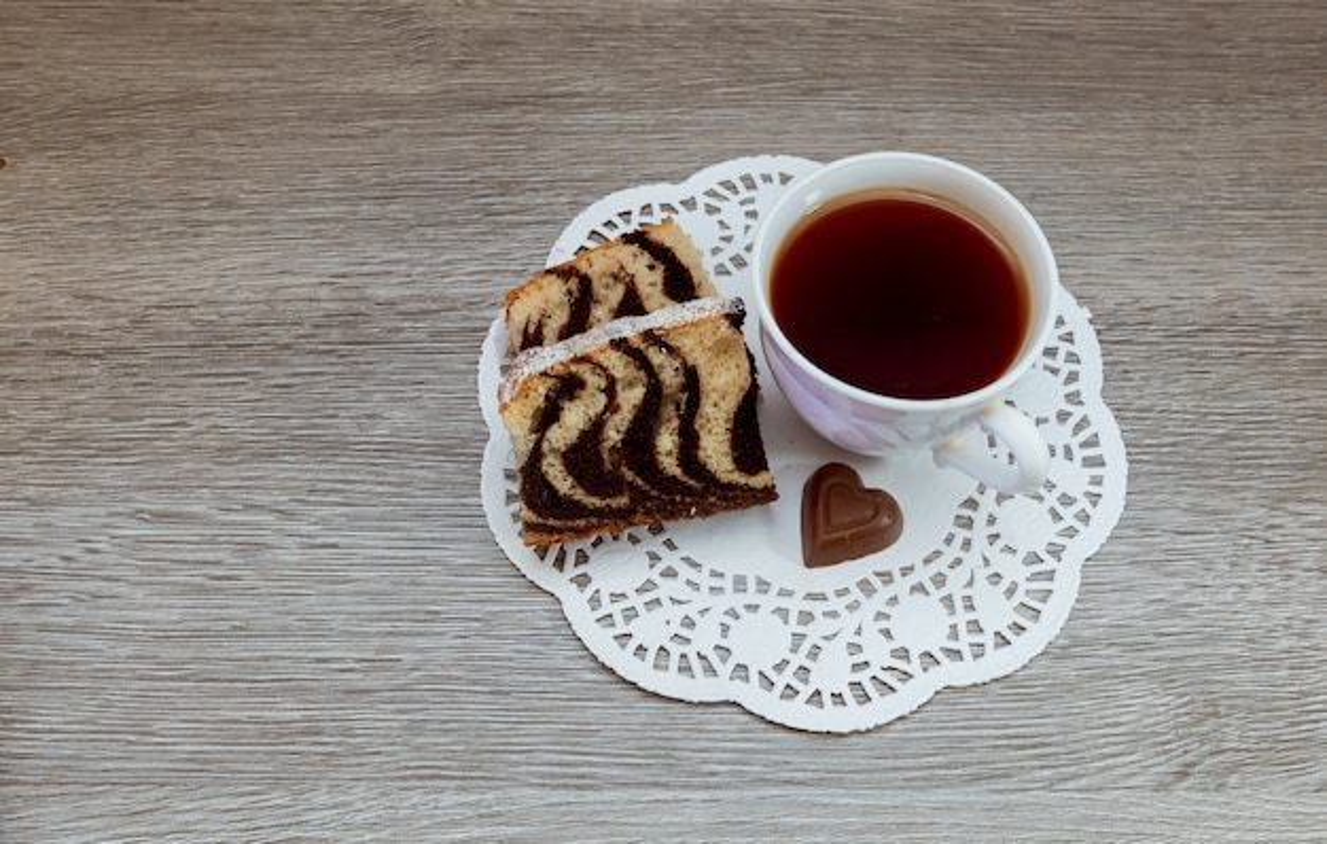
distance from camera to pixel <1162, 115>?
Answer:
62.1 centimeters
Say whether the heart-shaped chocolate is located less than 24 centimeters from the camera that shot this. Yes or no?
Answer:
no
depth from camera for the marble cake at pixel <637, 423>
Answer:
54.2 centimeters
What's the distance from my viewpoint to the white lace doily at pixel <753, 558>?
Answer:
54.6 centimeters
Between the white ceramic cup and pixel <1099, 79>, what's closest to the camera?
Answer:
the white ceramic cup
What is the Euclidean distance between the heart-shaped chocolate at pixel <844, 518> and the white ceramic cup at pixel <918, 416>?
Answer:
5.2 centimeters
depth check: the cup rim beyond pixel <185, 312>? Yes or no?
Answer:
no
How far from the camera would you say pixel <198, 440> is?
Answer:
57.2 centimeters
